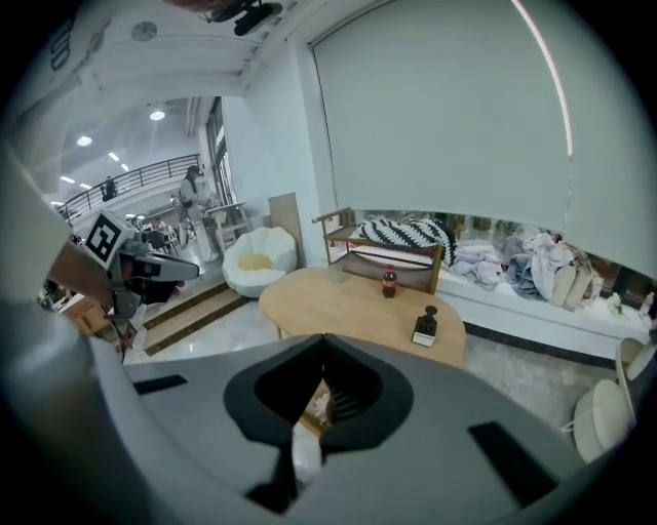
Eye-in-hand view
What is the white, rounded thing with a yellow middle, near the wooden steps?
A chair that looks like a flower or egg
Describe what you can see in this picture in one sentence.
A wide-angle view over a grey gripper shows a light wooden table with a dark drink bottle and a black bottle on it, a wooden-framed chair behind it, and piles of clothes on a ledge beneath a large pale blind.
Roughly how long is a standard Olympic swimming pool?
50 metres
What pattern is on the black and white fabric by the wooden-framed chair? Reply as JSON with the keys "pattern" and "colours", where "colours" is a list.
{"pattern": "zigzag stripes", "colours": ["black", "white"]}
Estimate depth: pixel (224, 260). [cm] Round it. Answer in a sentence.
It's about 165 cm away.
